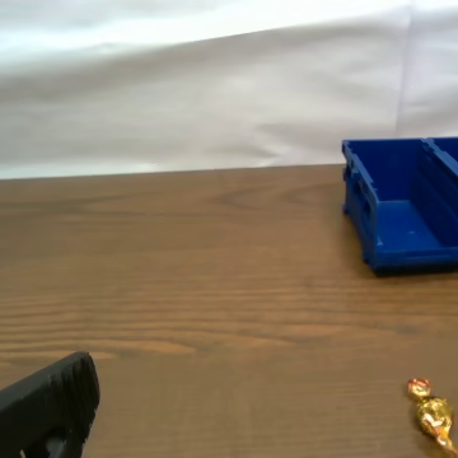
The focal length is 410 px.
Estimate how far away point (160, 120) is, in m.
0.573
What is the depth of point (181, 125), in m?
0.577
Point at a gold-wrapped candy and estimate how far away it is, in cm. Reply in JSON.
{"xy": [433, 412], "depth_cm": 25.8}
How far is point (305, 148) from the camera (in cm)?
59.8
